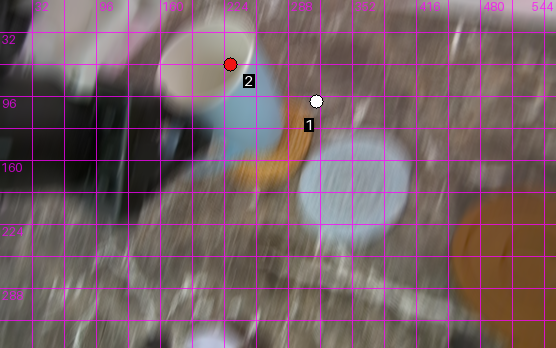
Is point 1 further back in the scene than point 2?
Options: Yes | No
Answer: Yes
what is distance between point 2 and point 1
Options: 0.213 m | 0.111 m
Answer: 0.111 m
